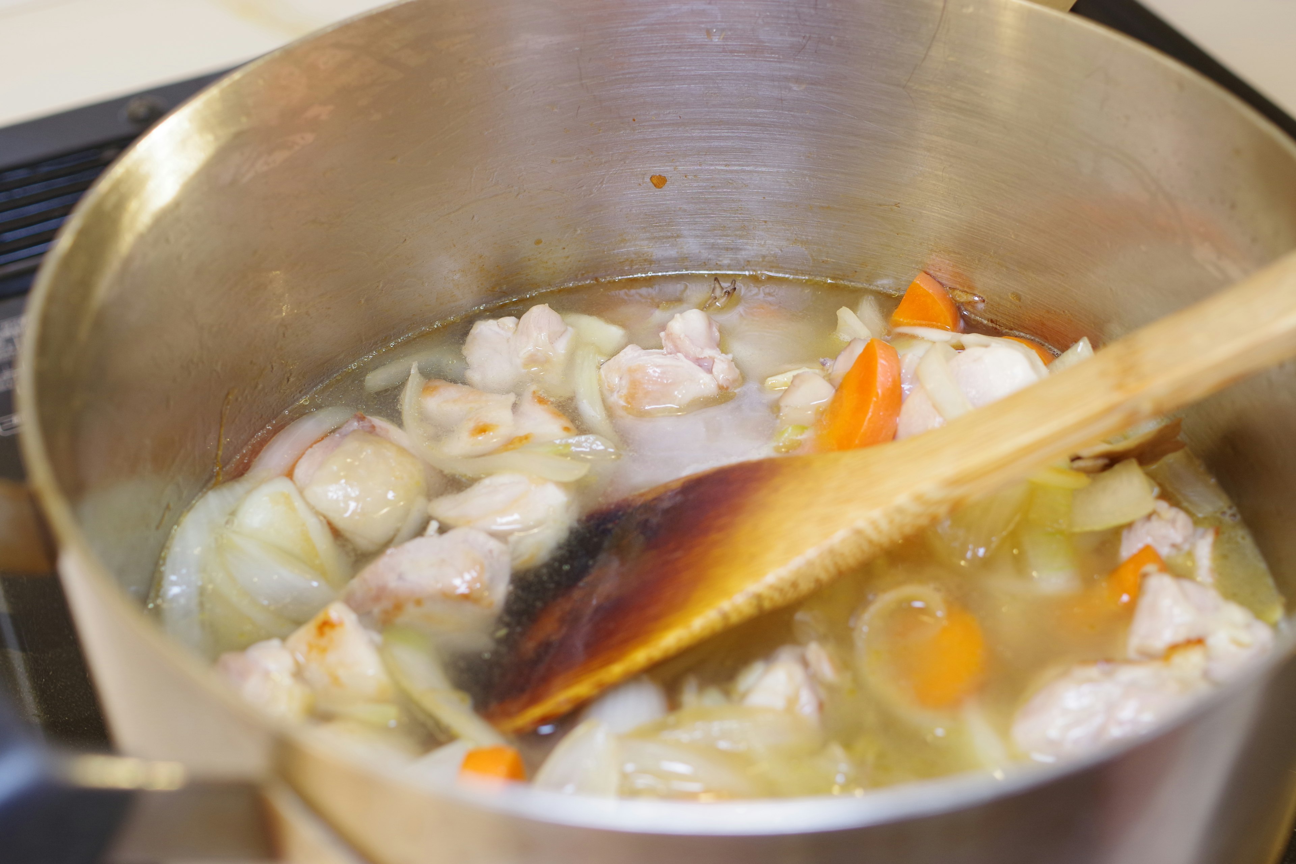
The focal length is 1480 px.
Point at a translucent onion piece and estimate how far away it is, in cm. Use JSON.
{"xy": [191, 562], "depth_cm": 30.4}
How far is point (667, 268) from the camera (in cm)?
37.5
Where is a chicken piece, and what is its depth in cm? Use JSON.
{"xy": [1106, 702], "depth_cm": 26.5}
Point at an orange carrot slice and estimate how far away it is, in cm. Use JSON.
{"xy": [940, 657], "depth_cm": 28.5}
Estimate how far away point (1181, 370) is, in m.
0.246
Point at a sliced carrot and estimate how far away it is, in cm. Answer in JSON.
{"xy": [865, 402], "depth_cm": 31.7}
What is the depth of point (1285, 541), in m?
0.298
